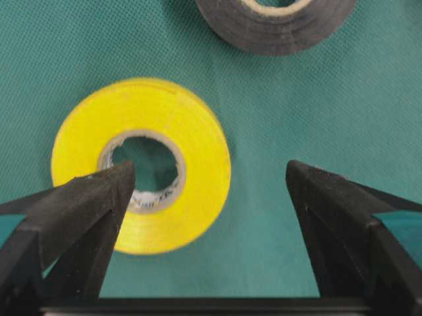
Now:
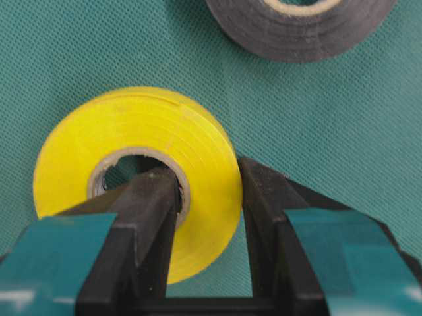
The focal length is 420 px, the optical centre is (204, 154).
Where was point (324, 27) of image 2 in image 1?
[296, 25]
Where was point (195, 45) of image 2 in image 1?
[189, 42]
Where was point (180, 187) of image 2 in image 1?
[177, 163]
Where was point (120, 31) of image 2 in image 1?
[124, 30]
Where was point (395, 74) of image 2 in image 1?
[361, 65]
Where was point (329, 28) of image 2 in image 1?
[300, 26]
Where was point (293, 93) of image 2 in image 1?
[274, 82]
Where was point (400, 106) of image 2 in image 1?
[367, 94]
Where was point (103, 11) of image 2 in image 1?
[109, 13]
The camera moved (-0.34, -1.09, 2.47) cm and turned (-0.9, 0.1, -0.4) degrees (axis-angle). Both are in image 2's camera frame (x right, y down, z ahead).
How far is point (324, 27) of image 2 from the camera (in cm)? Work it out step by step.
In image 1: (296, 25)
Lens distortion: small
With the camera's turn undone = (296, 25) rotated by (0.9, -0.1, 0.4) degrees = (297, 18)
Disparity in x = 297 − 324 = -27 px
Pixels from centre = 297 − 204 = 93 px
Depth = (focal length × move right − pixels from centre × move ahead) / disparity = (420 × (-0.34) − 93 × 2.47) / (-27) = (-142.8 − 229.71) / (-27) = -372.51 / (-27) = 13.8 cm
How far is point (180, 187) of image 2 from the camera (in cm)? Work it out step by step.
In image 1: (177, 163)
Lens distortion: small
With the camera's turn undone = (177, 163) rotated by (0.9, -0.1, 0.4) degrees = (176, 156)
Disparity in y = 156 − 187 = -31 px
Pixels from centre = 156 − 154 = 2 px
Depth = (focal length × move down − pixels from centre × move ahead) / disparity = (420 × (-1.09) − 2 × 2.47) / (-31) = (-457.8 − 4.94) / (-31) = -462.74 / (-31) = 14.9 cm
